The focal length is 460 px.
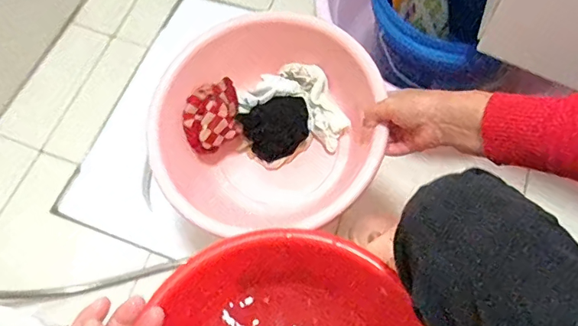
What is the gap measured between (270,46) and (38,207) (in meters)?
0.530

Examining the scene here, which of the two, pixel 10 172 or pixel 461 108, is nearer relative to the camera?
pixel 461 108

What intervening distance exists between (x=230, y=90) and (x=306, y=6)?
1.202 ft

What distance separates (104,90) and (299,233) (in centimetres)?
60.7

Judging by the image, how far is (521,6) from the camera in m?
0.610

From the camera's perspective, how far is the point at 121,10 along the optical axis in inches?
39.93

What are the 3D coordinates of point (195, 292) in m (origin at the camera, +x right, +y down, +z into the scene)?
(-0.129, 0.178, 0.632)

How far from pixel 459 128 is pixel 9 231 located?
764 mm

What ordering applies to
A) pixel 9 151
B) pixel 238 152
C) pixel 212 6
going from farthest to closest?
pixel 212 6 > pixel 9 151 > pixel 238 152

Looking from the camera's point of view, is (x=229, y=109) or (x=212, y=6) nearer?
(x=229, y=109)

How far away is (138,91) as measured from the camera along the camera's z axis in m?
0.887

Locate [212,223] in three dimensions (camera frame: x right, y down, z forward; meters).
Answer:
(-0.089, 0.071, 0.535)

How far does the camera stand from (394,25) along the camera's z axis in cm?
68.7

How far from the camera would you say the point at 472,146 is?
1.514 ft

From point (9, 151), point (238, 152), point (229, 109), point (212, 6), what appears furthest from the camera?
point (212, 6)

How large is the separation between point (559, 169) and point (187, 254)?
588 mm

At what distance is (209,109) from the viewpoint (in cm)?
59.1

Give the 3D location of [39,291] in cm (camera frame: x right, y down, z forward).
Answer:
(-39.7, 20.5, 72.6)

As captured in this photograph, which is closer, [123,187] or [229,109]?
[229,109]

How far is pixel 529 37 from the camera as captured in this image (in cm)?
64.5

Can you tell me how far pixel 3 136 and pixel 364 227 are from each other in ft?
2.310

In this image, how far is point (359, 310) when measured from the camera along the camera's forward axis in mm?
641

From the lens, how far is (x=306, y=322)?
25.22 inches
